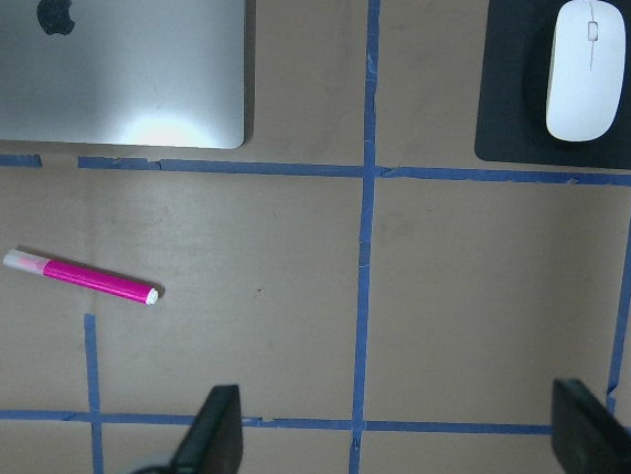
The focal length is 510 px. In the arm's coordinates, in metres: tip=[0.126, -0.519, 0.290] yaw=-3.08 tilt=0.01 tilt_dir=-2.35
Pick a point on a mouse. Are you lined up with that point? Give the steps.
Mouse: at (587, 70)
Going straight down, the gripper lands at: (367, 240)
Gap right in the picture ≈ 0.178 m
Gap up in the picture ≈ 0.137 m
Picture right, in the arm's axes = (cos(yaw), sin(yaw)) = (cos(-3.08), sin(-3.08)) = (-0.998, -0.062)
Picture up, in the arm's axes = (-sin(yaw), cos(yaw)) = (0.062, -0.998)
Move = gap right × picture right + gap up × picture up = 0.178 × (-0.998, -0.062) + 0.137 × (0.062, -0.998) = (-0.169, -0.148) m
Target = tip + move = (0.126, -0.519) + (-0.169, -0.148) = (-0.043, -0.667) m
Distance to move = √((-0.169)² + (-0.148)²) = 0.225 m
Lined up (within 0.02 m)? 0.225 ≥ 0.02, so no
